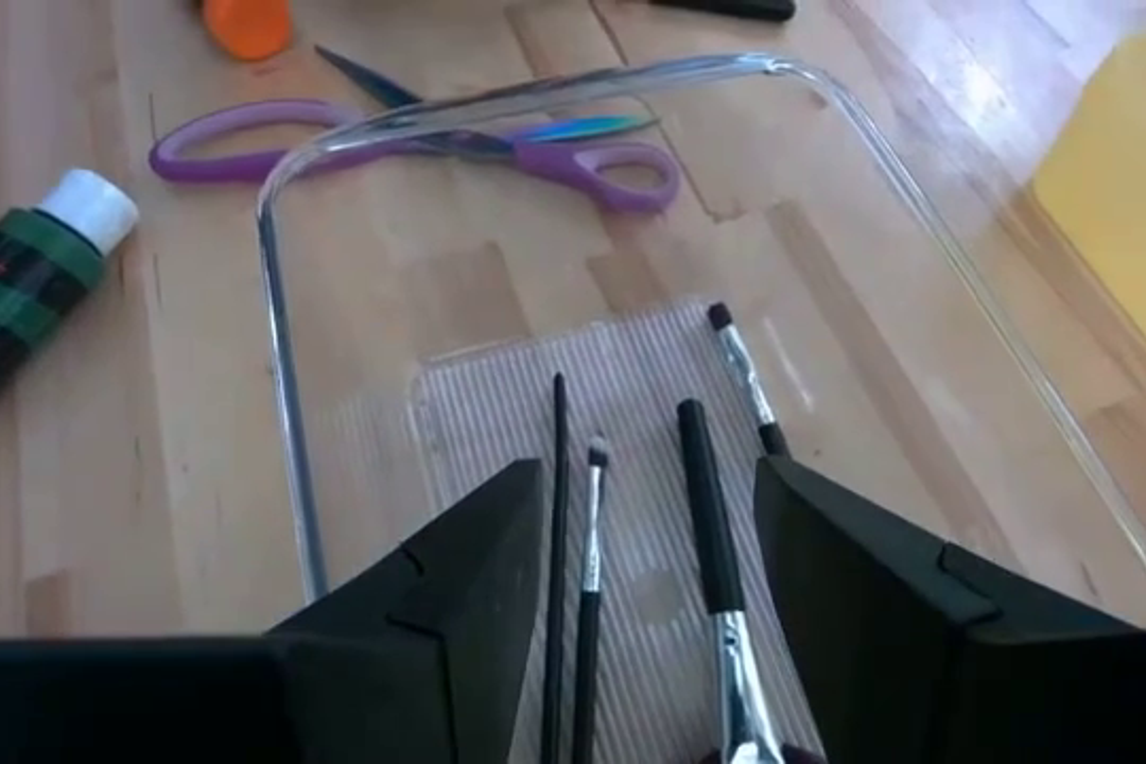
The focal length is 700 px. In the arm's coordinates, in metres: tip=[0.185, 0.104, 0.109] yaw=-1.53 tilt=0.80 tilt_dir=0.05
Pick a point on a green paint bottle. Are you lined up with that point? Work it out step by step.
Green paint bottle: pixel (24, 274)
Spot straight below the gripper: (634, 604)
Gap right in the picture ≈ -0.203 m
Gap up in the picture ≈ 0.098 m
Picture right, in the arm's axes = (cos(yaw), sin(yaw)) = (cos(-1.53), sin(-1.53)) = (0.041, -0.999)
Picture up, in the arm's axes = (-sin(yaw), cos(yaw)) = (0.999, 0.041)
Move = gap right × picture right + gap up × picture up = -0.203 × (0.041, -0.999) + 0.098 × (0.999, 0.041) = (0.090, 0.207) m
New position = tip + move = (0.185, 0.104) + (0.090, 0.207) = (0.275, 0.311) m
Distance to move = √(0.090² + 0.207²) = 0.226 m
Lined up (within 0.02 m)? 0.226 ≥ 0.02, so no
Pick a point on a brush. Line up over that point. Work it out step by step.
Brush: pixel (591, 584)
Spot straight below the gripper: (634, 604)
Gap right in the picture ≈ -0.014 m
Gap up in the picture ≈ 0.006 m
Picture right, in the arm's axes = (cos(yaw), sin(yaw)) = (cos(-1.53), sin(-1.53)) = (0.041, -0.999)
Picture up, in the arm's axes = (-sin(yaw), cos(yaw)) = (0.999, 0.041)
Move = gap right × picture right + gap up × picture up = -0.014 × (0.041, -0.999) + 0.006 × (0.999, 0.041) = (0.005, 0.014) m
New position = tip + move = (0.185, 0.104) + (0.005, 0.014) = (0.190, 0.118) m
Distance to move = √(0.005² + 0.014²) = 0.015 m
Lined up already (within 0.02 m)? 0.015 < 0.02, so yes
